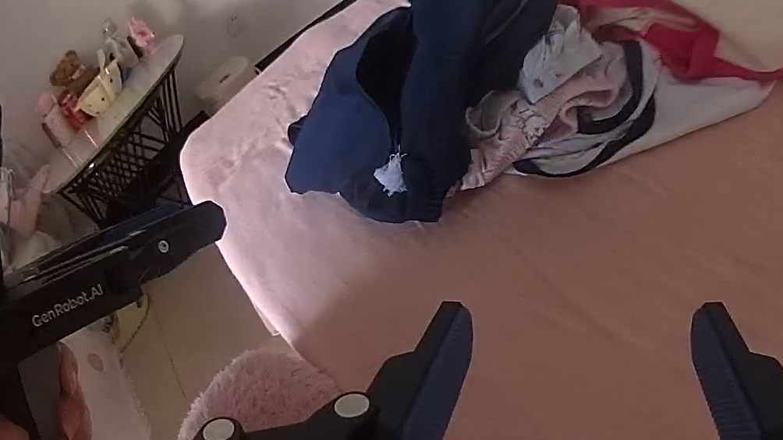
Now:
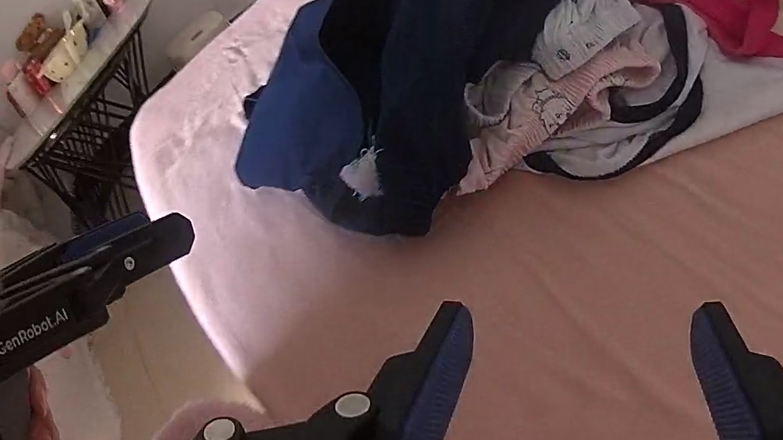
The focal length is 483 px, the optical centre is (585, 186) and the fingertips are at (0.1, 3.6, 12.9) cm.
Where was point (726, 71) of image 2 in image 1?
[675, 90]
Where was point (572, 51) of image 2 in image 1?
[544, 80]
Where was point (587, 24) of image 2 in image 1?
[557, 60]
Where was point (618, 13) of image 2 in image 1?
[583, 50]
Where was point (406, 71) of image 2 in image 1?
[422, 98]
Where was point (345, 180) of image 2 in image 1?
[377, 178]
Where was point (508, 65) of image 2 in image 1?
[499, 93]
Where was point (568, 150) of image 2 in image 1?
[545, 157]
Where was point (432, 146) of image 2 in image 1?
[440, 156]
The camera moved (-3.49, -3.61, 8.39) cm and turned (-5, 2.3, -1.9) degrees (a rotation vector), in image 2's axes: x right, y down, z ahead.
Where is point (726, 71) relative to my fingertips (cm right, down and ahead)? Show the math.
Same point in image 1: (675, 90)
Lens distortion: too large to triangulate
Estimated depth ≈ 33.4 cm
Right of the camera ≈ 10.3 cm
Down from the camera ≈ -8.4 cm
From the fingertips = (right, down, depth) - fingertips = (10.3, -8.4, 33.4) - (0.1, 3.6, 12.9) = (10.2, -12.0, 20.5) cm
Between the fingers? no
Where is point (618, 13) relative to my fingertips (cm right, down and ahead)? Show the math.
Same point in image 1: (583, 50)
Lens distortion: small
Without the rotation = (583, 50) rotated by (5, -2.3, 1.9) degrees = (569, 3)
Disparity in x = 569 - 618 = -49 px
Pixels from centre = 569 - 585 = -16 px
Depth = (focal length * move right - pixels from centre * move ahead) / disparity = (483 * (-3.49) - (-16) * 8.39) / (-49) = (-1685.67 - (-134.24)) / (-49) = -1551.43 / (-49) = 31.7 cm
Right of the camera ≈ 2.3 cm
Down from the camera ≈ -12.0 cm
From the fingertips = (right, down, depth) - fingertips = (2.3, -12.0, 31.7) - (0.1, 3.6, 12.9) = (2.2, -15.6, 18.8) cm
Between the fingers? no
